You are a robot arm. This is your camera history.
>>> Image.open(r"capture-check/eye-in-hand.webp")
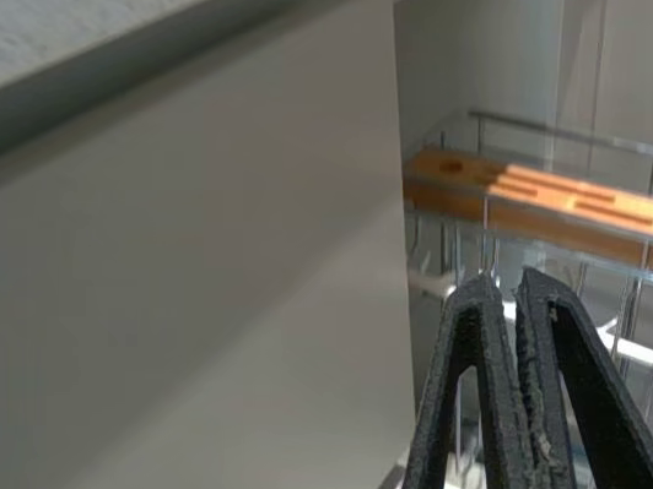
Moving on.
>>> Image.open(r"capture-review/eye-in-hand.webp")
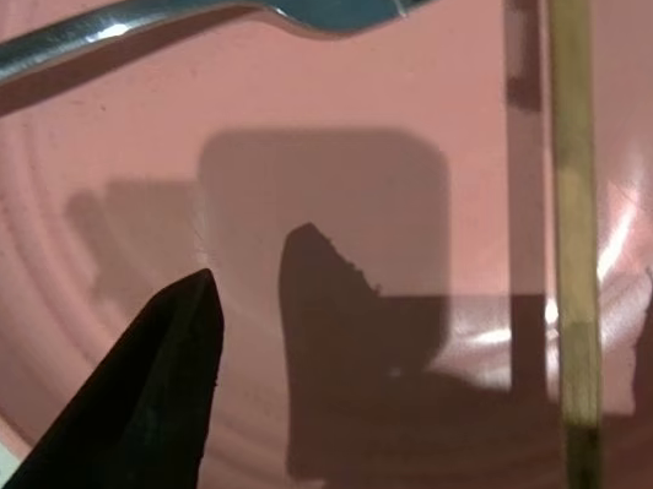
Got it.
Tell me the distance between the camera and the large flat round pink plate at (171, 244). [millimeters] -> 176
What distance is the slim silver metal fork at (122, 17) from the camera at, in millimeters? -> 170
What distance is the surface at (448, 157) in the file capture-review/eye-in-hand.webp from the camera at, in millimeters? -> 172
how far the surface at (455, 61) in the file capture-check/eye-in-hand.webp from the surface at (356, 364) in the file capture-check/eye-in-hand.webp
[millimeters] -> 336
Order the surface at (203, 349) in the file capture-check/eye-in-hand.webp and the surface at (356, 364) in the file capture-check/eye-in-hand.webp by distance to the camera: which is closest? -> surface at (203, 349) in the file capture-check/eye-in-hand.webp
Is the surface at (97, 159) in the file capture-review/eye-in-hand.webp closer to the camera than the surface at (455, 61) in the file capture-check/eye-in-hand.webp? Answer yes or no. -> Yes
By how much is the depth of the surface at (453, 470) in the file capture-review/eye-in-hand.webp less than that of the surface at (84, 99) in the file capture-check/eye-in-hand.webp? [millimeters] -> 132
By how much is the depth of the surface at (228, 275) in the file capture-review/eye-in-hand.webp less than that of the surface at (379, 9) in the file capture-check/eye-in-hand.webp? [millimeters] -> 238
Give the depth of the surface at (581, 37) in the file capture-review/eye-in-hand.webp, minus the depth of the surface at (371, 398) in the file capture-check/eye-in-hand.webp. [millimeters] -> -345
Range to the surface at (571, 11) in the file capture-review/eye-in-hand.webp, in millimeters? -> 162
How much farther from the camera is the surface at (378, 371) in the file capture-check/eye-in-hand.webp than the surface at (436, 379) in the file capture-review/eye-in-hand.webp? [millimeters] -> 345
